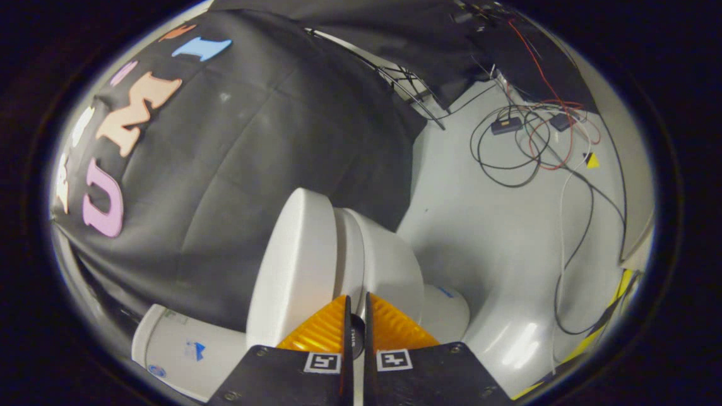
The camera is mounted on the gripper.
[request] what is distance of the surface at (298,356) to the camera
[reply] The camera sees the surface at (298,356) at a depth of 2.3 inches.
[request] Estimate the camera's range to the surface at (373,319).
[reply] The surface at (373,319) appears at a camera distance of 3.8 inches.
[request] How far away does the surface at (255,161) sit from the point where this was shot?
[reply] In this image, the depth of the surface at (255,161) is roughly 23.2 inches.
[request] What's the camera's distance to the surface at (477,228)?
[reply] The surface at (477,228) appears at a camera distance of 21.2 inches.
[request] How far away from the viewer does the surface at (274,171) sit?
[reply] In camera coordinates, the surface at (274,171) has a depth of 24.2 inches.
[request] How far is the surface at (274,93) from me, looking through this camera?
[reply] In this image, the depth of the surface at (274,93) is roughly 22.6 inches.
